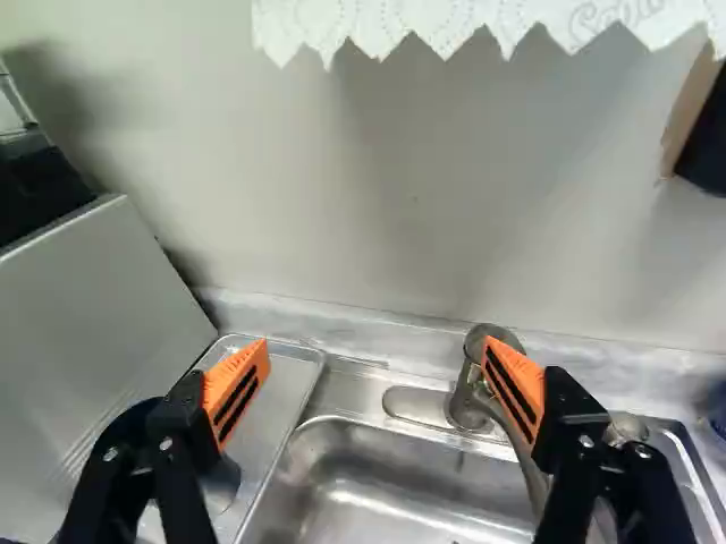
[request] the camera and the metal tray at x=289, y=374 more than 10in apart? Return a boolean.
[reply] True
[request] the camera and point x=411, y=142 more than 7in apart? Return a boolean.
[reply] True
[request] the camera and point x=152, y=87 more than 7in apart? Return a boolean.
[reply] True
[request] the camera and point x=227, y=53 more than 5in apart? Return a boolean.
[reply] True
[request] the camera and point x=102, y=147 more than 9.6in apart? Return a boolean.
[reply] True
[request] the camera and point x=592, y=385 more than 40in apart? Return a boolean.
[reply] False
